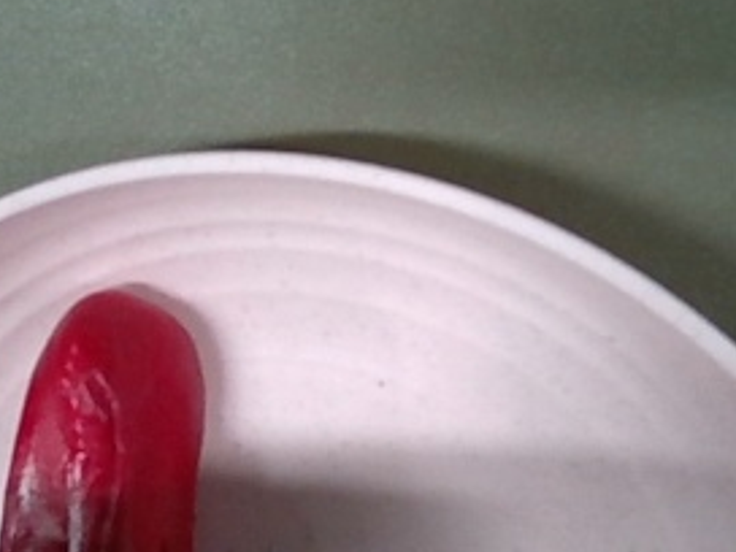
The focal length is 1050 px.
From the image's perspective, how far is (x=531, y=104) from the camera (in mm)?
162

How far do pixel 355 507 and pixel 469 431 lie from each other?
0.025m

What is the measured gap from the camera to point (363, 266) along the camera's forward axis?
0.545 feet

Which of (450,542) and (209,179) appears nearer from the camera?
(209,179)

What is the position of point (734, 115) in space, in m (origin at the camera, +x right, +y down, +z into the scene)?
(0.052, -0.023, 0.159)

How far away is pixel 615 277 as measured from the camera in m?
0.139

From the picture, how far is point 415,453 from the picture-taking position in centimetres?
17.7

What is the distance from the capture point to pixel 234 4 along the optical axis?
0.164m

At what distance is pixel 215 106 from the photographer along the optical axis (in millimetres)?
169

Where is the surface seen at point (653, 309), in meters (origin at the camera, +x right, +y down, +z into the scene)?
(0.036, 0.004, 0.140)

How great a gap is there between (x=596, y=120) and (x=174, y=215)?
6.5 centimetres

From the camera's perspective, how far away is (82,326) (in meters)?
0.162

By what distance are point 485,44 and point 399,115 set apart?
0.016 metres

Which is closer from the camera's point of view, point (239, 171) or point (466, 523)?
point (239, 171)

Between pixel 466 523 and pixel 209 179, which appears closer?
pixel 209 179

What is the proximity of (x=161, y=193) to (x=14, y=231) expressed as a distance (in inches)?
0.99

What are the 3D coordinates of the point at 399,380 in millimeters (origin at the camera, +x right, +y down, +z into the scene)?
(5, 17, 173)

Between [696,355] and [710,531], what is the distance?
0.038 metres

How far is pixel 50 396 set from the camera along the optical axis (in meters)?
0.158

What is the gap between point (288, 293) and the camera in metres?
0.171

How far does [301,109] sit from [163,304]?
4.0 centimetres
